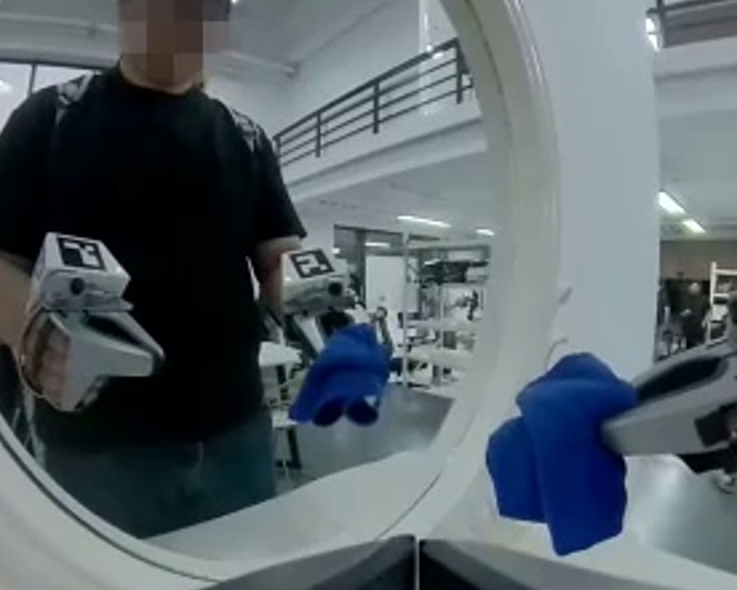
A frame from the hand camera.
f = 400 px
Q1. How far is pixel [476, 73] from me, looking through this camera (centimeters)? Digits only.
A1. 40.2

Q2. How far is pixel [716, 30] from me, looking through this camera (centimeters)? Digits only.
A2. 208.4

Q3. How far is pixel [708, 428] from me, looking through this camera (centimeters)? Digits only.
A3. 17.2

Q4. How far is pixel [94, 300] from me, looking through this camera (centimeters)? Digits only.
A4. 31.6

Q5. How far is pixel [682, 105] from me, looking through this camera (centimeters)? Digits only.
A5. 225.0

